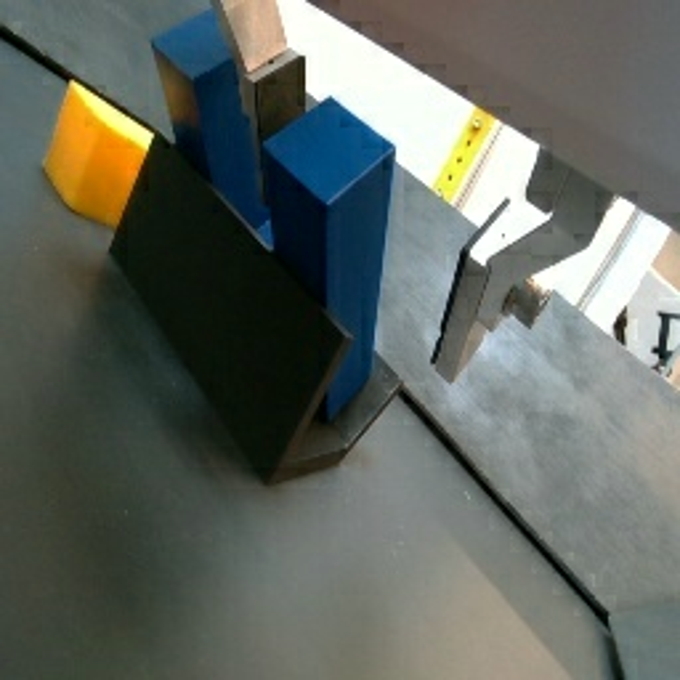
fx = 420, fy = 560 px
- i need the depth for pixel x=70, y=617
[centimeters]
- ~7.5 cm
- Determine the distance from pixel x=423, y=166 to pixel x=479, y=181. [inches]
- ~3.9 in
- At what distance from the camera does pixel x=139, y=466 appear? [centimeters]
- ~11.2 cm
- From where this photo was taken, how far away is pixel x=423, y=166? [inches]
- ~24.6 in
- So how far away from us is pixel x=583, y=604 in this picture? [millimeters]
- ~287 mm
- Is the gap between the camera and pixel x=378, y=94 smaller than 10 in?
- nope
